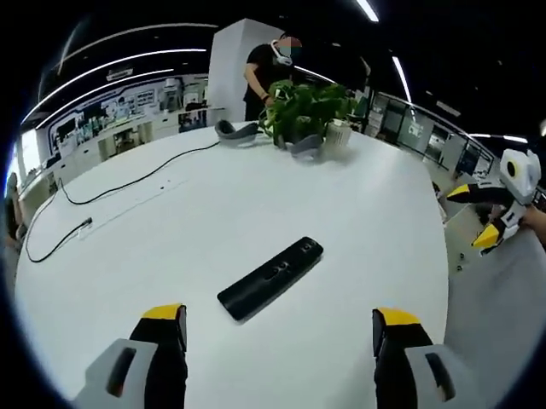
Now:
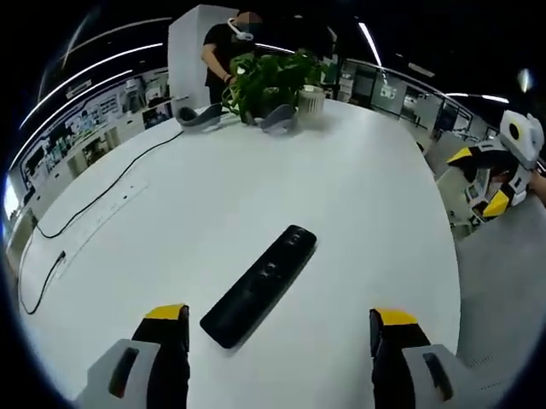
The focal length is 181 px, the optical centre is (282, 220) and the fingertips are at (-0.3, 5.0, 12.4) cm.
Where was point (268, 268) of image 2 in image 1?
[281, 265]
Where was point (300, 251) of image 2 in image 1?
[309, 258]
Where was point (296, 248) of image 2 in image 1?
[306, 254]
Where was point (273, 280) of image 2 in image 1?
[284, 274]
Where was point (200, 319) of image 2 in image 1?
[217, 293]
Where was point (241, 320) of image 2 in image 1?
[252, 299]
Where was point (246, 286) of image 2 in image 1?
[263, 274]
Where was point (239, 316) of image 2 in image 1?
[252, 295]
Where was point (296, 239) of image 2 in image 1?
[307, 248]
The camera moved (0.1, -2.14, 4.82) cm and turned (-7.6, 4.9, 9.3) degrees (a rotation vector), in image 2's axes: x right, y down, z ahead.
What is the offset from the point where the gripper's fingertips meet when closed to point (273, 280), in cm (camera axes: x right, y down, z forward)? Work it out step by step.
Match in image 1: (284, 274)
Lens distortion: small
With the camera's turn undone = (284, 274) rotated by (7.6, -4.9, -9.3) degrees = (275, 249)
Disparity in y = 249 - 280 = -31 px
Pixels from centre = 249 - 220 = 29 px
Depth = (focal length × move down - pixels from centre × move ahead) / disparity = (181 × (-2.14) - 29 × 4.82) / (-31) = (-387.34 - 139.78) / (-31) = -527.12 / (-31) = 17.0 cm
Right of the camera ≈ -0.9 cm
Down from the camera ≈ 5.9 cm
From the fingertips = (right, down, depth) - fingertips = (-0.9, 5.9, 17.0) - (-0.3, 5.0, 12.4) = (-0.6, 0.9, 4.6) cm
Would the fingertips close on that exact spot? no
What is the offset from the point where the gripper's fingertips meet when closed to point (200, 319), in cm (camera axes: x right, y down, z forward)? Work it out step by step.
Match in image 1: (217, 293)
Lens distortion: too large to triangulate
Depth by eye ≈ 13.9 cm
Right of the camera ≈ -7.8 cm
Down from the camera ≈ 9.4 cm
From the fingertips = (right, down, depth) - fingertips = (-7.8, 9.4, 13.9) - (-0.3, 5.0, 12.4) = (-7.5, 4.4, 1.5) cm
Would the fingertips close on that exact spot? no
